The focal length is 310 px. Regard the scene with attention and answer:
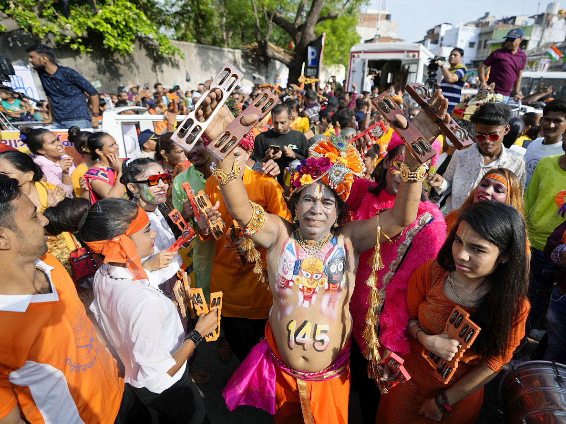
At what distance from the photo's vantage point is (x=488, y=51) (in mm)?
43095

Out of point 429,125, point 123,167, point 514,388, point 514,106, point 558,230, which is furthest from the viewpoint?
point 514,106

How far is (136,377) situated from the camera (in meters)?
1.80

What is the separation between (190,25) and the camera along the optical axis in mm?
20923

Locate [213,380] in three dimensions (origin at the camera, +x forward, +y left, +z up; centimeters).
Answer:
(312, 71, -173)

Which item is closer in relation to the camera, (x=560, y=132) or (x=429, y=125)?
(x=429, y=125)

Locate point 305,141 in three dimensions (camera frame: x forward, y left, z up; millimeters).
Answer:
(5092, -381, 1172)

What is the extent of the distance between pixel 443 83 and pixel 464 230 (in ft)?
19.3

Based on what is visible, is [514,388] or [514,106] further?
[514,106]

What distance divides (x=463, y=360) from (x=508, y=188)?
123cm

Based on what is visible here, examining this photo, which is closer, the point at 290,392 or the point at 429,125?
the point at 429,125

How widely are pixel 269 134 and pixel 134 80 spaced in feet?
46.0

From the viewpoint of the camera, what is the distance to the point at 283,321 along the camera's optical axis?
2.00 metres

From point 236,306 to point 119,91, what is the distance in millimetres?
12926

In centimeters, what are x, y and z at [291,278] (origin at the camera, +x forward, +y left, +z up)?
(194, -5, -42)

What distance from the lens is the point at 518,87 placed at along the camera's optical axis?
6395 millimetres

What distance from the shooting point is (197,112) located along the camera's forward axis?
1620mm

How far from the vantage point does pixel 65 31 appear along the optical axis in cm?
1218

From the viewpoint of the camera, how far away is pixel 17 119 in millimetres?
8443

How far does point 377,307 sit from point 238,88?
11542mm

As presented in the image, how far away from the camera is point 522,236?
64.1 inches

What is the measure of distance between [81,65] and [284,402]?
16.4 meters

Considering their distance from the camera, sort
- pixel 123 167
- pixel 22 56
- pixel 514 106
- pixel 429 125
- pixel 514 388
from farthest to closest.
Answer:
1. pixel 22 56
2. pixel 514 106
3. pixel 123 167
4. pixel 514 388
5. pixel 429 125
